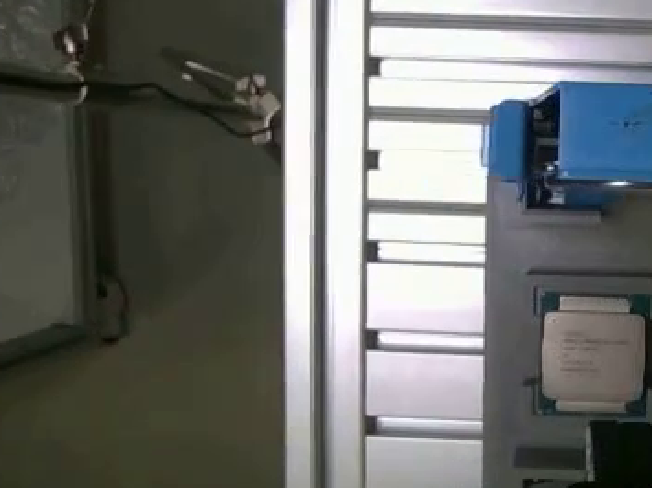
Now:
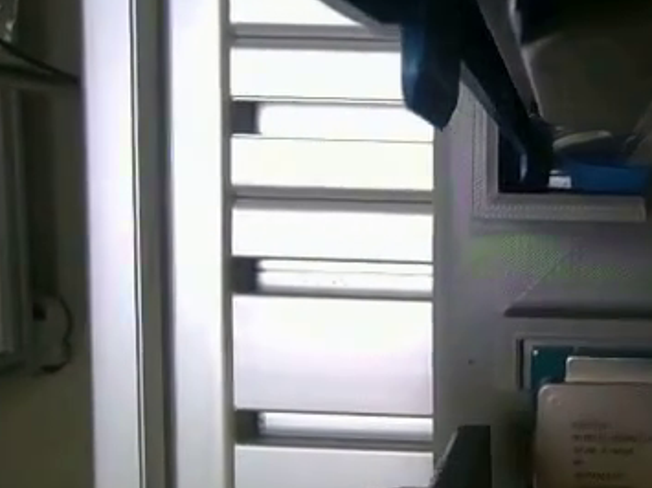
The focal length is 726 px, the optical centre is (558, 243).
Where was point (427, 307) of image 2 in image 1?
[481, 270]
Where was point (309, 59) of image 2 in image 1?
[414, 127]
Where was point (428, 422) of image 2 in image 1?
[480, 337]
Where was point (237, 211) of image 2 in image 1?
[371, 215]
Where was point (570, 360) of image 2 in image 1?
[562, 298]
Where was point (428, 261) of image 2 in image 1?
[482, 244]
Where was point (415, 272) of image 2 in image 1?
[475, 251]
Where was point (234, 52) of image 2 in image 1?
[371, 123]
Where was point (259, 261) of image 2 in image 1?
[380, 242]
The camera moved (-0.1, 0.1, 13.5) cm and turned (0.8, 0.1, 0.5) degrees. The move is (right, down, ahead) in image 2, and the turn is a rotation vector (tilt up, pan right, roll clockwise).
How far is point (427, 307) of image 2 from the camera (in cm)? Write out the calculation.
Match in image 1: (481, 270)
Lens distortion: small
With the camera's turn undone = (481, 270) rotated by (-0.8, -0.1, -0.5) degrees = (480, 281)
Parallax in x = 480 - 427 = 53 px
Pixels from centre = 480 - 558 = -78 px
Depth = (focal length * move right - pixels from centre * move ahead) / parallax = (726 * (-0.1) - (-78) * 13.5) / 53 = (-72.6 - (-1053)) / 53 = 980.4 / 53 = 18.5 cm
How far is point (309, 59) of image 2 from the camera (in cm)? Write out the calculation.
Match in image 1: (414, 127)
Lens distortion: small
With the camera's turn undone = (414, 127) rotated by (-0.8, -0.1, -0.5) degrees = (412, 139)
Parallax in x = 412 - 309 = 103 px
Pixels from centre = 412 - 558 = -146 px
Depth = (focal length * move right - pixels from centre * move ahead) / parallax = (726 * (-0.1) - (-146) * 13.5) / 103 = (-72.6 - (-1971)) / 103 = 1898.4 / 103 = 18.4 cm
